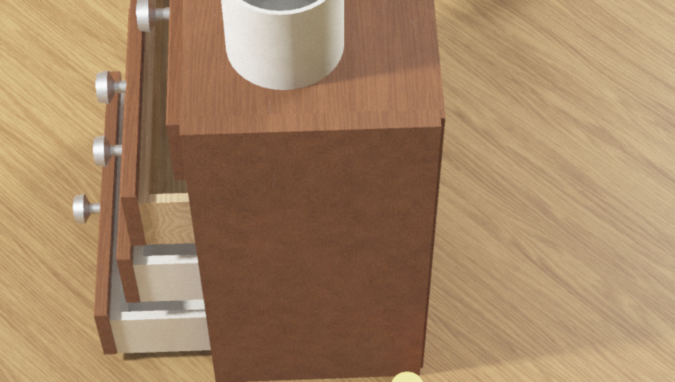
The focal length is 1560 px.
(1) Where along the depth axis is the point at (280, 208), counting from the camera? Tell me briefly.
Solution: 3.8 ft or so.
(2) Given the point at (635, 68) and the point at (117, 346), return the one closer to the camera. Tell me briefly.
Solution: The point at (117, 346), I think.
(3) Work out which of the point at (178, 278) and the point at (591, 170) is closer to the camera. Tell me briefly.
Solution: Should be the point at (178, 278).
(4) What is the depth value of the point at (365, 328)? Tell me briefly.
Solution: About 4.3 ft from the camera.
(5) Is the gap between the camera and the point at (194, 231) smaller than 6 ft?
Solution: Yep.
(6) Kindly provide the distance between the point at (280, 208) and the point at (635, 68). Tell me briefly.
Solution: roughly 1.9 ft
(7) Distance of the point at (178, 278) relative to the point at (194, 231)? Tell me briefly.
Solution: Just about 0.4 ft.
